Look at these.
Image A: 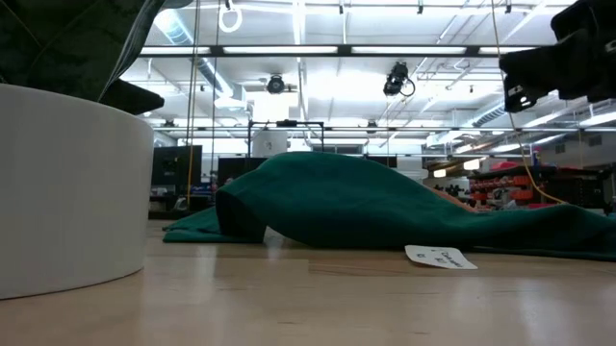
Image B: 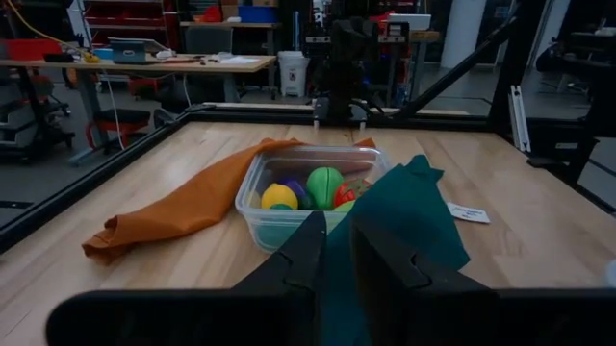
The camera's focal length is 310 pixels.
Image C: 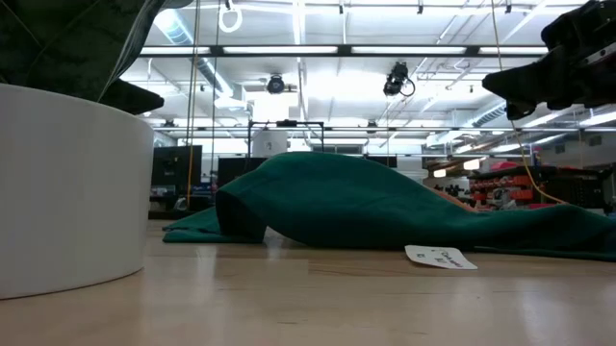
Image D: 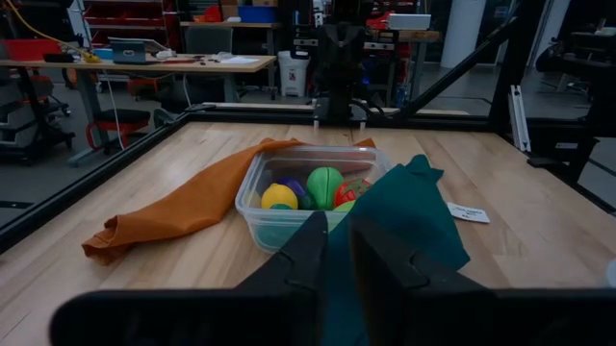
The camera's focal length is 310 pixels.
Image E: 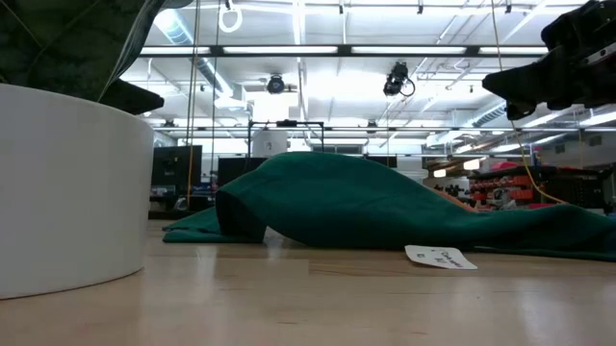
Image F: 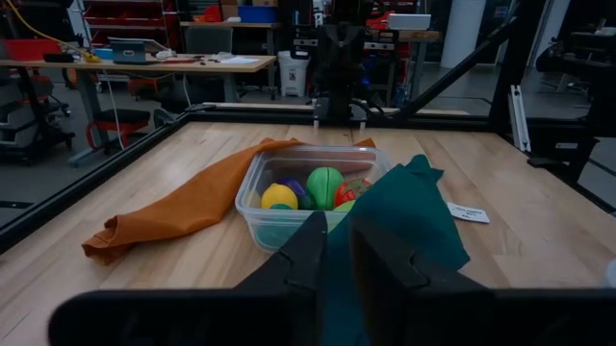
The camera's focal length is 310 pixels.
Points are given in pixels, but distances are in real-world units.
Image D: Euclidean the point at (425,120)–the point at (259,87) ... 465.6 cm.
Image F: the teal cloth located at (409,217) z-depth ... 27.6 cm.
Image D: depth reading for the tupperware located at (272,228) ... 30.3 cm.
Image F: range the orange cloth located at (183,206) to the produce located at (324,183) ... 18.4 cm.
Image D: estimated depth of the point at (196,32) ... 295.3 cm.
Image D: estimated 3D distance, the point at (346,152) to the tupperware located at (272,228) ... 17.3 cm.
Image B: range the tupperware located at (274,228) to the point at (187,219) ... 13.5 cm.
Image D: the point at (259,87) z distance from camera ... 507.3 cm.
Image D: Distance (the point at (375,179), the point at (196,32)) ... 310.6 cm.
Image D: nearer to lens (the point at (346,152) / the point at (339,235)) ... The point at (339,235).
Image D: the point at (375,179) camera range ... 43.1 cm.
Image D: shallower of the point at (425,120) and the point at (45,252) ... The point at (45,252).
